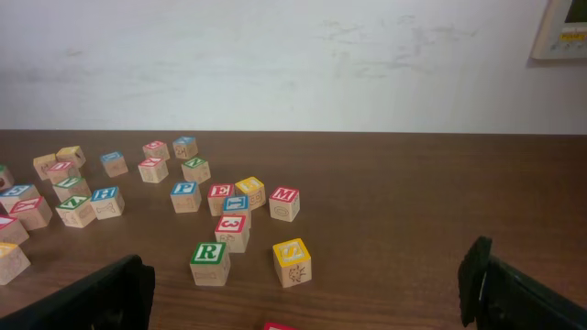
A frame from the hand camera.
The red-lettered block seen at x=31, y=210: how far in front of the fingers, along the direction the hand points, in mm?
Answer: 247 mm
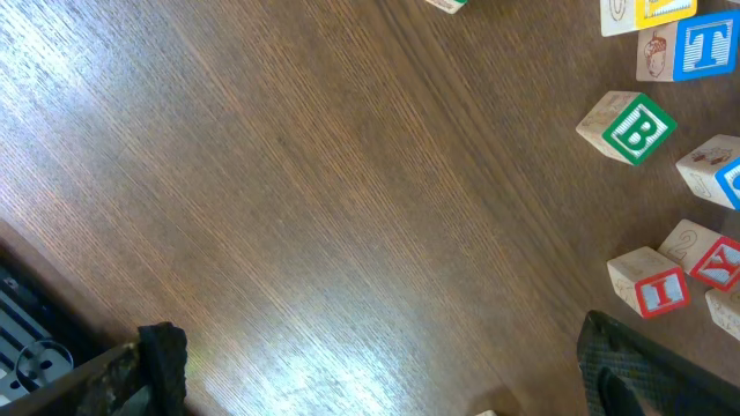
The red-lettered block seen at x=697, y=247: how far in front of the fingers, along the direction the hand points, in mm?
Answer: 134 mm
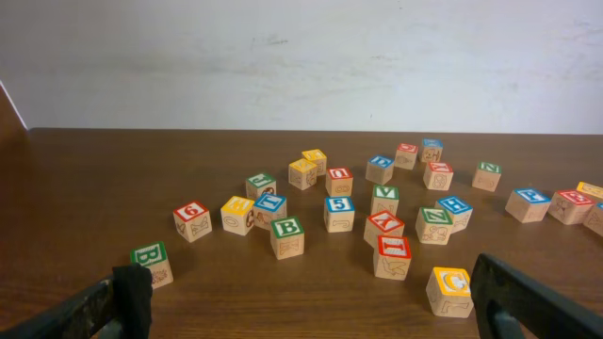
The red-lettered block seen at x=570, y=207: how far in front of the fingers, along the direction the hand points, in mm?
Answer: 246 mm
